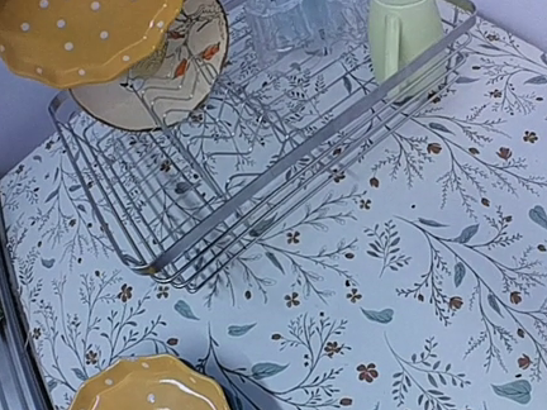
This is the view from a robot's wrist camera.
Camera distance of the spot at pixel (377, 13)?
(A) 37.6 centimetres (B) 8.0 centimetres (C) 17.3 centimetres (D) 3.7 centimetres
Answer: A
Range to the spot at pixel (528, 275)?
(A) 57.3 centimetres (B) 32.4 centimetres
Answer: B
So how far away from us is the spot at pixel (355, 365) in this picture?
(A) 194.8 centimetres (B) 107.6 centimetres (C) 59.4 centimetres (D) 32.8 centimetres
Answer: D
